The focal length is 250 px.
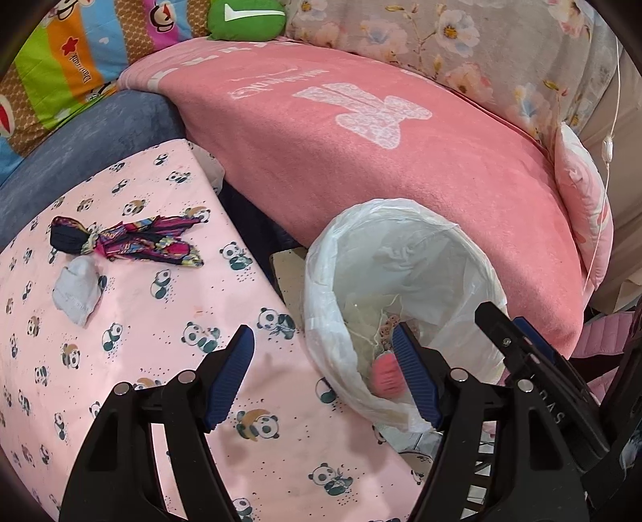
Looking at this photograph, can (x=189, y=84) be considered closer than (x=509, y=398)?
No

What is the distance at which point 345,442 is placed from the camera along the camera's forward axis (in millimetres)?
165

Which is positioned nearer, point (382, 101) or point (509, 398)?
point (509, 398)

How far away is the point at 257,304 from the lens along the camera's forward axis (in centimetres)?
21.9

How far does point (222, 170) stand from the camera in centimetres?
50.3

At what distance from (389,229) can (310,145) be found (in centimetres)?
16.9

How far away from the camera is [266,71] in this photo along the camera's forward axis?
1.476 ft

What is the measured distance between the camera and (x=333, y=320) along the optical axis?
202mm

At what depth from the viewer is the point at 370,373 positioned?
0.336 metres

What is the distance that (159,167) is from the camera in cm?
29.8

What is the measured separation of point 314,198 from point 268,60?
48.8 centimetres

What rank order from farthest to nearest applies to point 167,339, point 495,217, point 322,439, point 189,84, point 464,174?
point 189,84 > point 464,174 > point 495,217 > point 167,339 > point 322,439

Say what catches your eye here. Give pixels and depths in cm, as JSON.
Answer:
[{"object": "knotted multicoloured cloth", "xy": [129, 241], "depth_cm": 20.0}, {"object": "panda-print sheet", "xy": [169, 361], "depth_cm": 17.4}]

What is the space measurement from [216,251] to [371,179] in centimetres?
22.0

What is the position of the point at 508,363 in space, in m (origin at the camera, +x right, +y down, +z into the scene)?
(0.107, 0.059, 0.102)

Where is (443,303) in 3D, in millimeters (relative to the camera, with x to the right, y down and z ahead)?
(192, 67, 351)

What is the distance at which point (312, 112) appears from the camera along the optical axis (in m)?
0.341

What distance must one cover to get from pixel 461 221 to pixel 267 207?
0.360m
